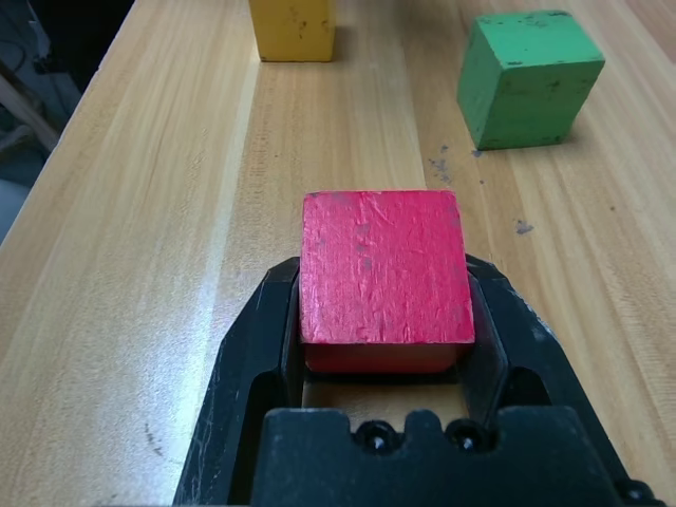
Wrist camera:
Which has the larger depth value, the spot at pixel column 397, row 25 or the cube @ column 382, row 277? -> the spot at pixel column 397, row 25
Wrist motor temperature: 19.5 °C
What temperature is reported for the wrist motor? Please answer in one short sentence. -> The wrist motor temperature is reported as 19.5 °C.
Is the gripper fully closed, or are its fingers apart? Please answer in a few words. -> Partly open, around an object.
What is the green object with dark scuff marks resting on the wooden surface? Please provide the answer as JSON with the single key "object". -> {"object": "block"}
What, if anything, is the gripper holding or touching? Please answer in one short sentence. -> The gripper is holding a red block between its fingers.
